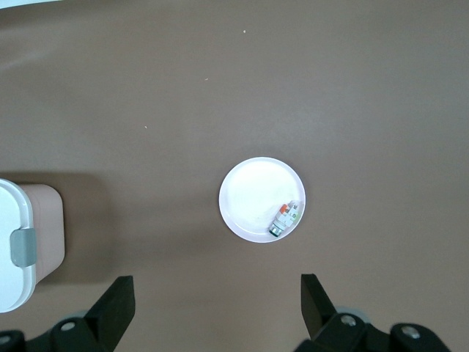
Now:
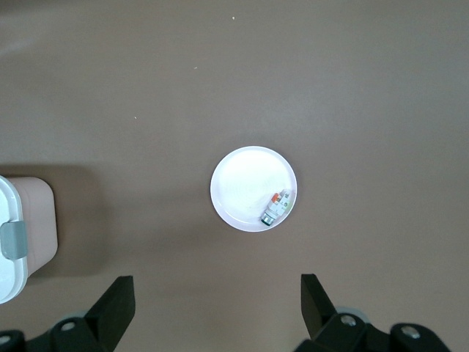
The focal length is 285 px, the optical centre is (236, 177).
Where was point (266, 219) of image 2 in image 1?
[274, 230]
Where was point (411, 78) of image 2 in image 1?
[419, 92]
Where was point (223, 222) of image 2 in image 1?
[231, 232]
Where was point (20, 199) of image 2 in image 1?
[31, 206]
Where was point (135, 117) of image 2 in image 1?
[145, 127]
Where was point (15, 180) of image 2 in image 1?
[26, 187]
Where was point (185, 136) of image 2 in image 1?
[194, 146]
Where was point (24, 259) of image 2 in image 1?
[33, 266]
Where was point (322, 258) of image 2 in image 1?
[330, 270]
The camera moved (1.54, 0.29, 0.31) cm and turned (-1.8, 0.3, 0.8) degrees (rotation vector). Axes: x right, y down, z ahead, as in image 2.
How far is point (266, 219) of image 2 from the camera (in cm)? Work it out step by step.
In image 1: (274, 230)
Lens distortion: small
Corrected for the turn = (274, 230) rotated by (1.8, -0.3, -0.8) degrees = (273, 220)
Disparity in x = 273 − 266 = 7 px, too small to triangulate
Estimated depth ≈ 59.9 cm
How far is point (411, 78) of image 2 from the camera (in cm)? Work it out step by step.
In image 1: (419, 92)
Lens distortion: small
Corrected for the turn = (419, 92) rotated by (1.8, -0.3, -0.8) degrees = (417, 80)
Disparity in x = 417 − 411 = 6 px, too small to triangulate
Estimated depth ≈ 59.2 cm
